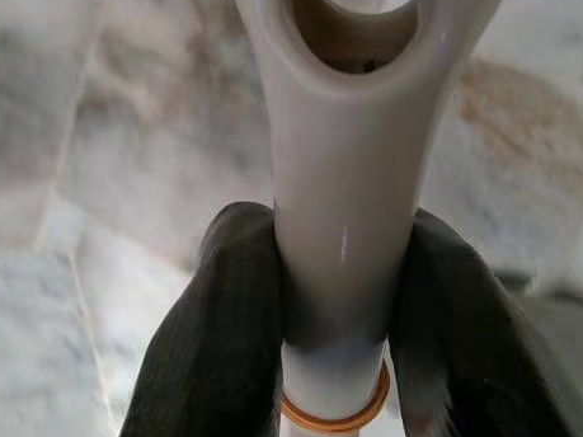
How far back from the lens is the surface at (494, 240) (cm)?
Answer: 63.2 cm
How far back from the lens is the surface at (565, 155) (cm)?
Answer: 63.0 cm
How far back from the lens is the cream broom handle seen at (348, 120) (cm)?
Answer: 6.0 cm
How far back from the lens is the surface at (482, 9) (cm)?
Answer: 6.0 cm
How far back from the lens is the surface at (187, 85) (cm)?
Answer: 61.5 cm
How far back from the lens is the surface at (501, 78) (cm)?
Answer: 61.8 cm
